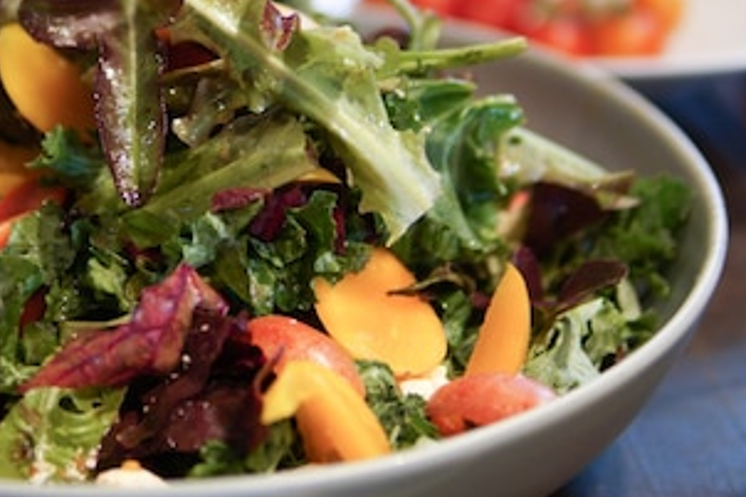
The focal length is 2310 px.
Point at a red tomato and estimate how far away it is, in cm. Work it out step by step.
Position in the image: (482, 399)
Edges: (428, 411), (549, 386)
Span in pixels = √((549 − 428)² + (411 − 386)²) = 124 px
Actual span ≈ 2.9 cm
Depth = focal length × actual span / span in pixels = 2310 × 2.9 / 124 = 54.0 cm
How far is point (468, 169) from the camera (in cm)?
60.8
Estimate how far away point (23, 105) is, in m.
0.59
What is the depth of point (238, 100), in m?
0.57
